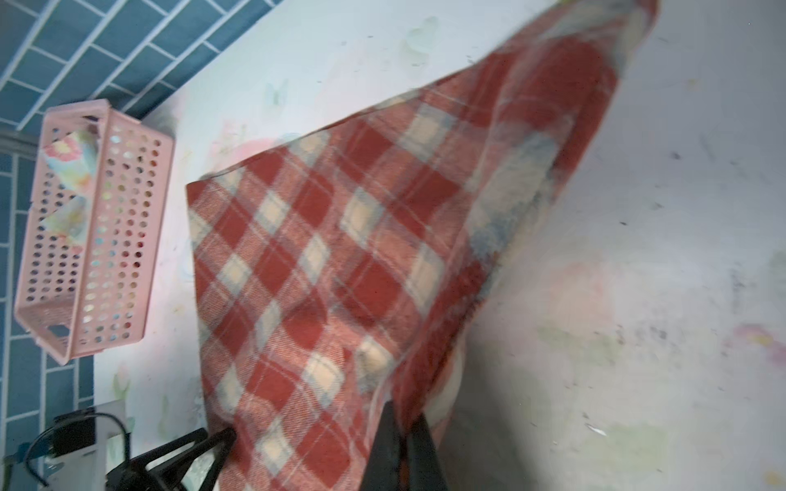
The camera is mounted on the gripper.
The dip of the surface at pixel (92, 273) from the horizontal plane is 81°.
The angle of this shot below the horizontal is 63°.
